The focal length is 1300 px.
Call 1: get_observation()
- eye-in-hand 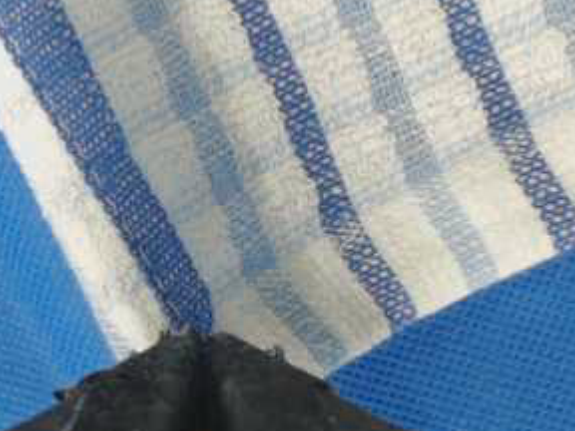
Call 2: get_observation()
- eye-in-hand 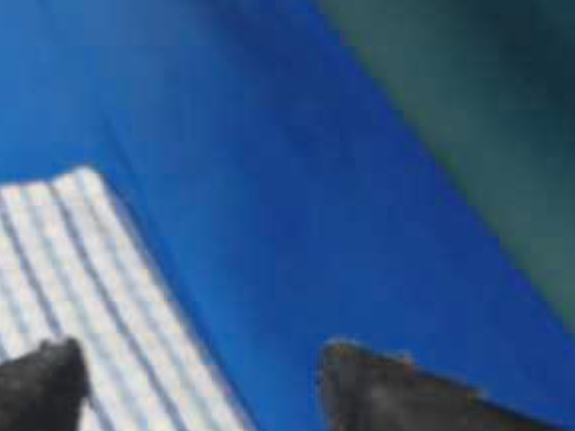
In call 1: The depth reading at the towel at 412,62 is 7.0 inches.
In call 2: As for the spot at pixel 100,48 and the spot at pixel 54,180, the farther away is the spot at pixel 100,48.
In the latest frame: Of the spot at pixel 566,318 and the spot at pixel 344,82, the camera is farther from the spot at pixel 344,82.
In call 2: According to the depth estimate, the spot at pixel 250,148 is 22.1 inches from the camera.
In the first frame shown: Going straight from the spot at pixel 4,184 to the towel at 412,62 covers 2.3 inches.
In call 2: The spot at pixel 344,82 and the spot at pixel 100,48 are 4.5 inches apart.
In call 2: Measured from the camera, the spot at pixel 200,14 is 25.1 inches away.
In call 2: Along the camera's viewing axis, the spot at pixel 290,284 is 19.5 inches out.
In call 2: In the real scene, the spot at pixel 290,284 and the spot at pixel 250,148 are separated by 3.4 inches, point to point.
